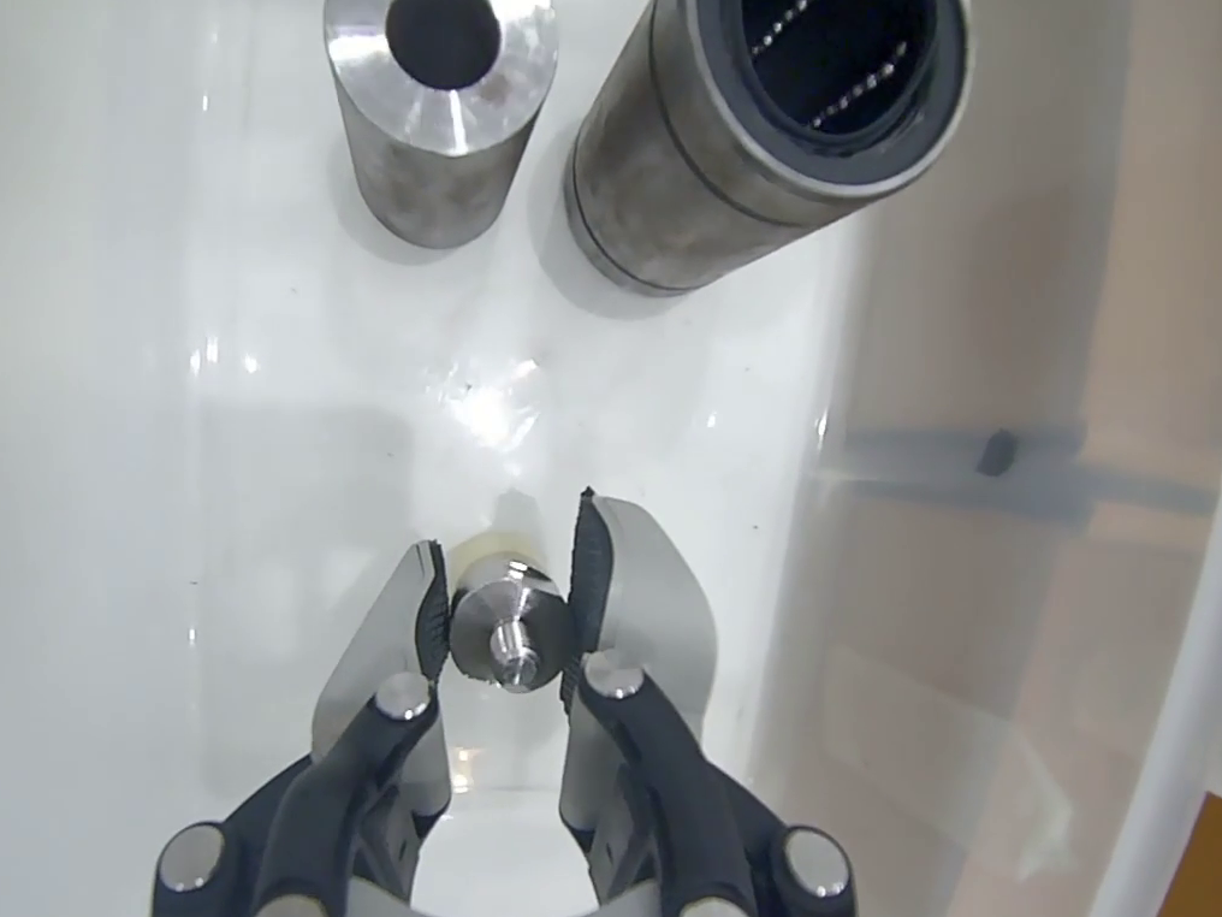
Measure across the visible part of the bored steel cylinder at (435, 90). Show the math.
True size ≈ 3.4 cm
Edges: (337, 90), (546, 90)
Size in the image = 546 - 337 = 209 px
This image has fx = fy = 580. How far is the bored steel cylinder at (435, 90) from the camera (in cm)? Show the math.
Depth = focal length * true size / size in the image = 580 * 3.4 / 209 = 9.4 cm
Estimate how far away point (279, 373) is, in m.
0.141
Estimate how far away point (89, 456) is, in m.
0.137
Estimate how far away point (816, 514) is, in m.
0.169
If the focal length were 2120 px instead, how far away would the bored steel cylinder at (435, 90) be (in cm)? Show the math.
Depth = focal length * true size / size in the image = 2120 * 3.4 / 209 = 34.5 cm
